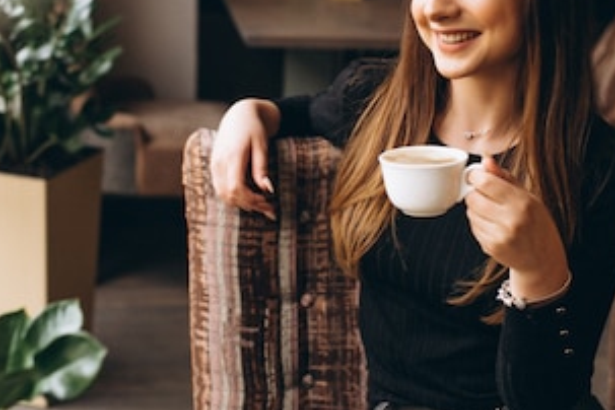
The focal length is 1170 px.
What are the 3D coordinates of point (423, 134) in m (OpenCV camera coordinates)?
(0.15, -0.09, 1.54)

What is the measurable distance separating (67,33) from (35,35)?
0.08 m

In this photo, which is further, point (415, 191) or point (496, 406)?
point (496, 406)

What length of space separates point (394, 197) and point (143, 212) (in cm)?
307

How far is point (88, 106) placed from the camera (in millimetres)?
2836

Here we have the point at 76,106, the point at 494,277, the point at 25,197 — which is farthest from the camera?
the point at 76,106

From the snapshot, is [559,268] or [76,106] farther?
[76,106]

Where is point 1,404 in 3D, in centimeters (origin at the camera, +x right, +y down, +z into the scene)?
(-17, 11, 65)

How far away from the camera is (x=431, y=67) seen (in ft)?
5.04

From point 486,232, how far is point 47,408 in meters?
1.87

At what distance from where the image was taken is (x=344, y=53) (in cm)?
401

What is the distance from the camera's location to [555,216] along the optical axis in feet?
4.73

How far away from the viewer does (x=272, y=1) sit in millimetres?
4126

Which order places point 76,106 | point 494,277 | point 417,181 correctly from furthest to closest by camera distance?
point 76,106
point 494,277
point 417,181

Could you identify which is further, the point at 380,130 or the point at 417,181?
the point at 380,130

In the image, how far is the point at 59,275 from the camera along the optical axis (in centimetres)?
280

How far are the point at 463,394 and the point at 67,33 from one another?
1461 mm

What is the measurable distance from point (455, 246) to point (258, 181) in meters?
0.26

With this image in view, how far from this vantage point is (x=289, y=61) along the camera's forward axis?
449cm

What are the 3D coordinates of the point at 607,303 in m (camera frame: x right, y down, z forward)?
(0.37, 0.12, 1.47)

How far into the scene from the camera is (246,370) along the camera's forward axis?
5.16 feet

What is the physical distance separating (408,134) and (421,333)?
0.86 feet

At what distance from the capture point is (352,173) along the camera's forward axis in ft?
4.97
